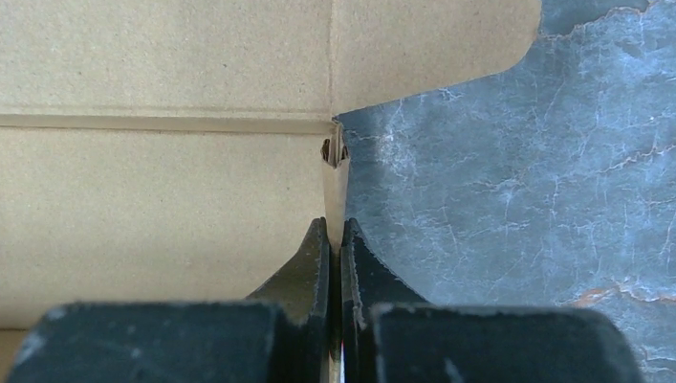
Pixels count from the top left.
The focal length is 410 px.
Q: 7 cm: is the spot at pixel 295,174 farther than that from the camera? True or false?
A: True
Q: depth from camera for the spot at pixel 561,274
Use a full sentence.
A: In camera coordinates, the spot at pixel 561,274 has a depth of 18.1 cm.
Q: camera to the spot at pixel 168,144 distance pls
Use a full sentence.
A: The scene depth at the spot at pixel 168,144 is 16.0 cm.
